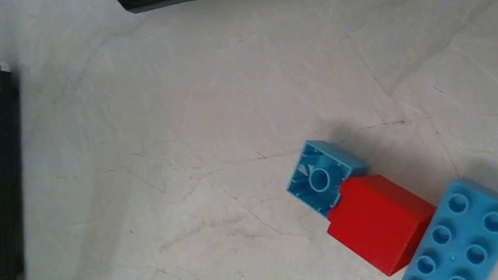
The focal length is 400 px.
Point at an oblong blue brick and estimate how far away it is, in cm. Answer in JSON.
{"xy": [462, 243], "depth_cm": 17.6}
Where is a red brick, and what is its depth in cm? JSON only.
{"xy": [380, 224], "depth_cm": 18.5}
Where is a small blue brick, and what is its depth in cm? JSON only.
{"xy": [320, 177], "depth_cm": 21.8}
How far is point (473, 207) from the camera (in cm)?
17.2
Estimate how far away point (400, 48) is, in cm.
20.7
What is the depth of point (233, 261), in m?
0.289
